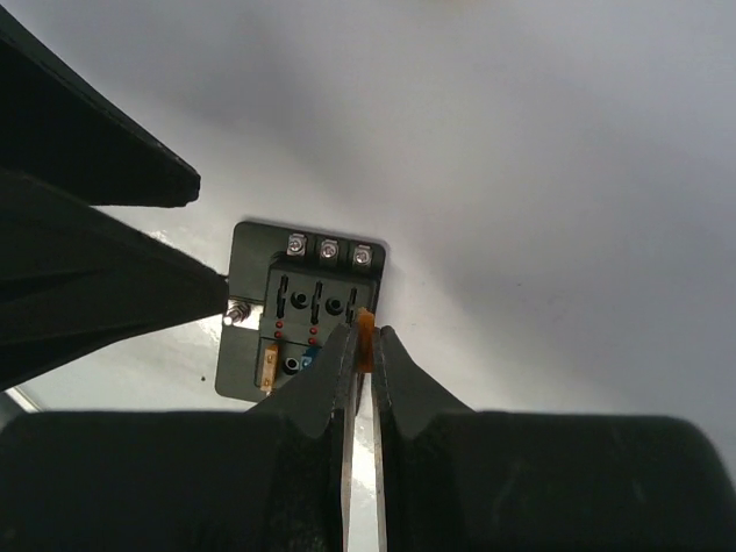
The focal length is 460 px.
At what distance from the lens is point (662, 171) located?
19.4cm

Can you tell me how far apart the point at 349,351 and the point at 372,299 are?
7.5 cm

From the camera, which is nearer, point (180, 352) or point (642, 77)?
point (642, 77)

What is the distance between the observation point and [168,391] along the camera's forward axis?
0.736 feet

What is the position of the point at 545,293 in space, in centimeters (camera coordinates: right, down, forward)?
(8.1, 0.8, 20.5)

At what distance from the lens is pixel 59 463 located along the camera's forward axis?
31 mm

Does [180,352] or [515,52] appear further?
[180,352]

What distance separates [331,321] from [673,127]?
0.547ft

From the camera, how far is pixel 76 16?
0.658ft

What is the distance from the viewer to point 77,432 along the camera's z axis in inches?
1.29

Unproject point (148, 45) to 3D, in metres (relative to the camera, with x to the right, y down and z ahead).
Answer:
(-0.096, -0.101, 0.200)

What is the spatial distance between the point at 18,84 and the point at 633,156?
0.219 metres

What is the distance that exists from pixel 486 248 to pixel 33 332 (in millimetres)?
165

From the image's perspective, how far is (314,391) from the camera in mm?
88

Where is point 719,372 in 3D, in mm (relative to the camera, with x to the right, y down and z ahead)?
(162, 45, 207)

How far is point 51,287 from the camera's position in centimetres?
9.7

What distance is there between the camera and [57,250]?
0.091m

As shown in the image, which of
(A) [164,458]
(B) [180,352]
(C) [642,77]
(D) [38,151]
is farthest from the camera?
(B) [180,352]

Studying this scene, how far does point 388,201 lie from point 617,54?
113 millimetres

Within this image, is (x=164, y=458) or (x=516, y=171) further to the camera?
(x=516, y=171)

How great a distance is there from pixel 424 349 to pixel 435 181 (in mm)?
77

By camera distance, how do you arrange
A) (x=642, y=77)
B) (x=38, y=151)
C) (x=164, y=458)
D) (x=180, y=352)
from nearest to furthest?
1. (x=164, y=458)
2. (x=38, y=151)
3. (x=642, y=77)
4. (x=180, y=352)

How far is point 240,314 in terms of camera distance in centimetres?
20.8
